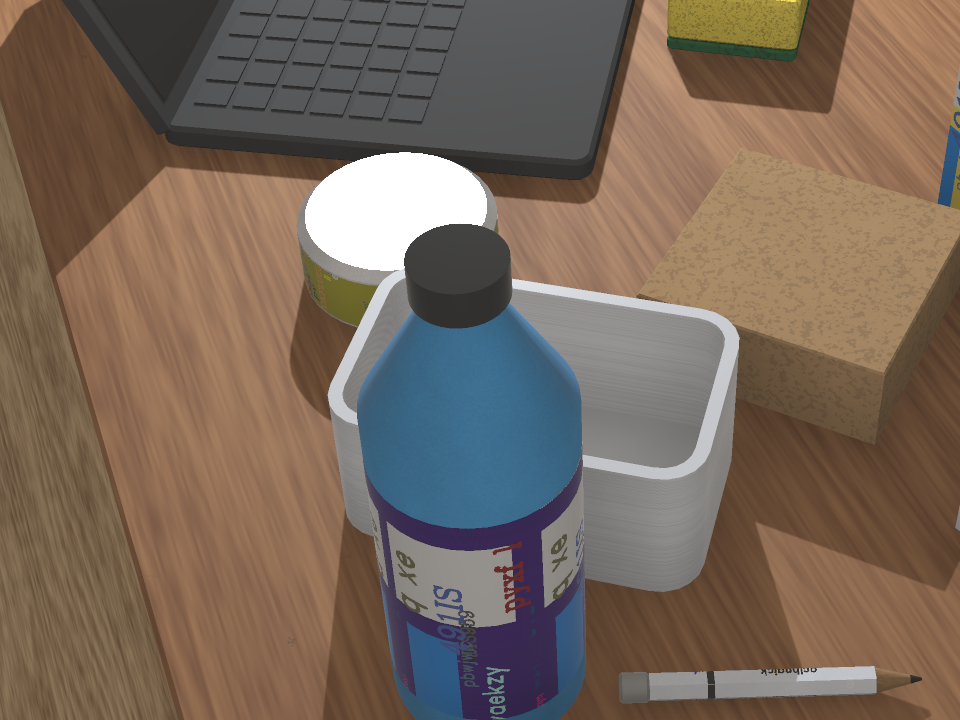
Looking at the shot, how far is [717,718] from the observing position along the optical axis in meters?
0.63

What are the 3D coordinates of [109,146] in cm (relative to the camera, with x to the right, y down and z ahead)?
(-17.6, -10.1, 87.3)

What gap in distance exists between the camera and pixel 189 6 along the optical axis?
0.90 m

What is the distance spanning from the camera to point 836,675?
0.63 metres

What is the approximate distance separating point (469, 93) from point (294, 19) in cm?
11.0

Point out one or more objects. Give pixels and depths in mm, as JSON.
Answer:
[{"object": "bottle", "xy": [476, 492], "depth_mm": 534}, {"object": "pencil", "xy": [758, 683], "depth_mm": 626}]

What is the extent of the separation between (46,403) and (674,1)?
1.07 meters

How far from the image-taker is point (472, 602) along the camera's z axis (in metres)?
0.57

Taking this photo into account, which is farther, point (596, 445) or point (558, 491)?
point (596, 445)

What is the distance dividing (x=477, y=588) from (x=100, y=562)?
1144mm

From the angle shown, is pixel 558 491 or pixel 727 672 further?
pixel 727 672

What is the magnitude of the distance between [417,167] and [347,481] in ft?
0.57

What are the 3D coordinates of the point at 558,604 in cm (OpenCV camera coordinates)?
(2.5, 7.8, 58.8)

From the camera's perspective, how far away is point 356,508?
0.69 meters

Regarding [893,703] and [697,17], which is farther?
[697,17]

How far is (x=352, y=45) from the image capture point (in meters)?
0.90

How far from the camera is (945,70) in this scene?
2.894ft

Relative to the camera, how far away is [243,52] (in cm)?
90.0
